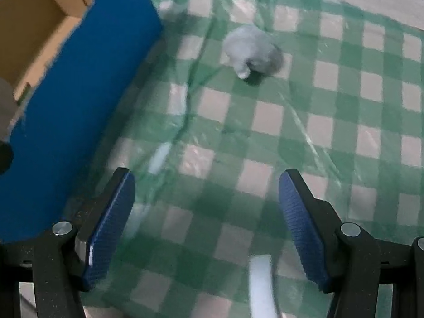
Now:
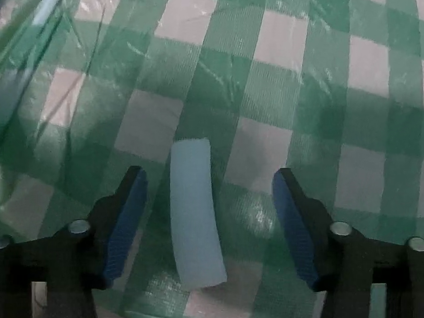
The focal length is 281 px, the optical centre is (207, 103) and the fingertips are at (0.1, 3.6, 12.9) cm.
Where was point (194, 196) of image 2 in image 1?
[260, 280]
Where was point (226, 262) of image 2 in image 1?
[277, 313]
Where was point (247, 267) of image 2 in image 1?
[289, 317]
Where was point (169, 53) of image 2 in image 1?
[245, 201]
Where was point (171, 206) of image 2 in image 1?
[249, 288]
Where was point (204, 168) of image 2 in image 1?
[269, 269]
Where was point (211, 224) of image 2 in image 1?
[272, 296]
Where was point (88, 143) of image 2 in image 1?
[195, 254]
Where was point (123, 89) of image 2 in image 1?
[216, 222]
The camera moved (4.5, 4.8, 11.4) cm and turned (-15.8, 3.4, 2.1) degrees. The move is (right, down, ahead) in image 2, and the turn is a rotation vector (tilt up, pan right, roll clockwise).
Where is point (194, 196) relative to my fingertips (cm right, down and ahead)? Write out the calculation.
Match in image 1: (260, 280)
Lens distortion: too large to triangulate
Depth by eye ≈ 11.9 cm
Right of the camera ≈ -0.6 cm
Down from the camera ≈ 4.1 cm
From the fingertips = (right, down, depth) − fingertips = (-0.6, 4.1, 11.9) − (0.1, 3.6, 12.9) = (-0.7, 0.5, -1.0) cm
Would closing now pinch that exact spot? yes
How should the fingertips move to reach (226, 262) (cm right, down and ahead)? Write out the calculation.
Match in image 1: (277, 313)
Lens distortion: too large to triangulate
Depth by eye ≈ 11.5 cm
Right of the camera ≈ 0.9 cm
Down from the camera ≈ 7.4 cm
From the fingertips = (right, down, depth) − fingertips = (0.9, 7.4, 11.5) − (0.1, 3.6, 12.9) = (0.8, 3.8, -1.4) cm
Would closing now pinch that exact spot? no
